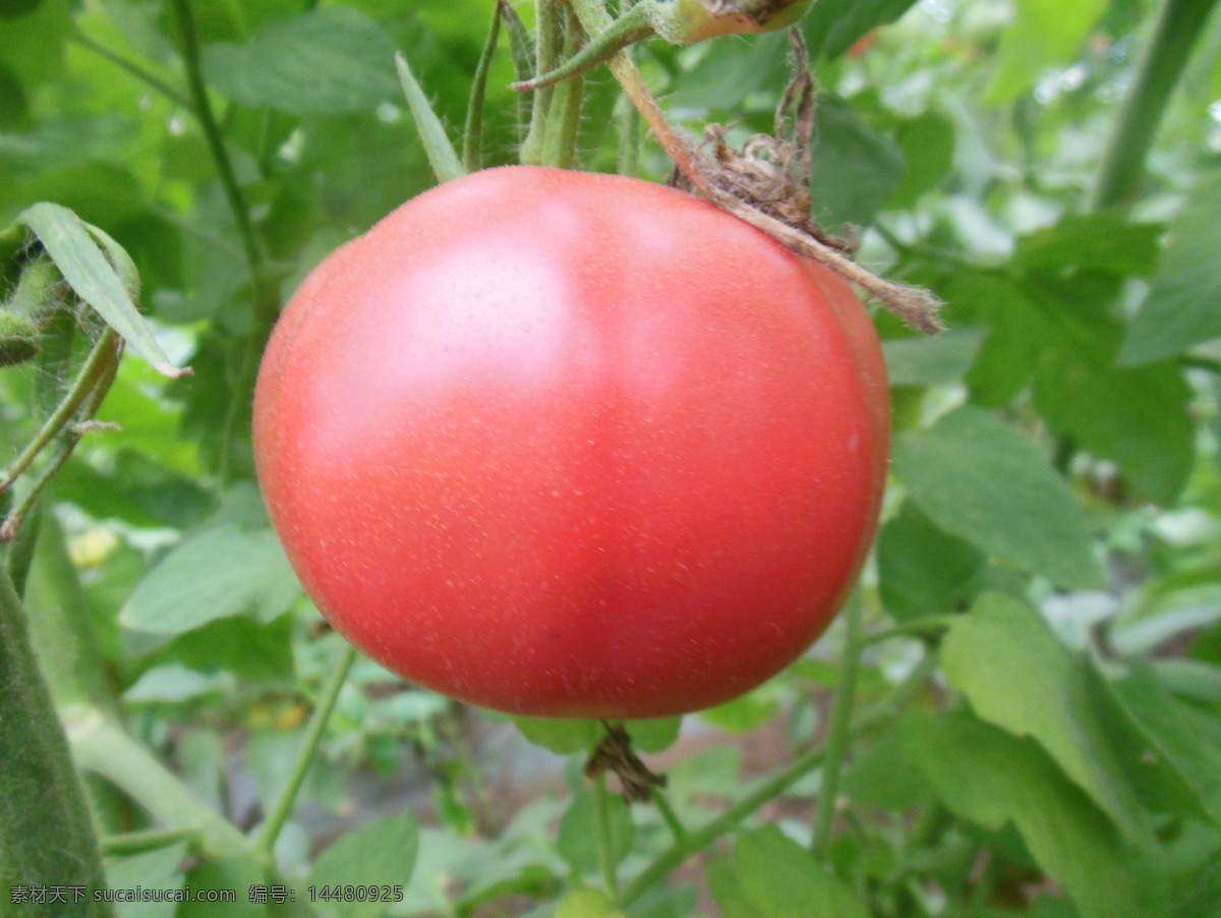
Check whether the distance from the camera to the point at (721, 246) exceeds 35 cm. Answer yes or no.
No.

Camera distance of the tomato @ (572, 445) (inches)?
Approx. 6.5 in.

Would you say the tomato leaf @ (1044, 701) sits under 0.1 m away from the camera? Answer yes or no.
No.

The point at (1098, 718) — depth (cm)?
Approx. 24.1 cm.

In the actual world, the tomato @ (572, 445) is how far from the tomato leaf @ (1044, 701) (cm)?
Approx. 11.0 cm.

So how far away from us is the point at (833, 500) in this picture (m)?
Approx. 0.175 m.

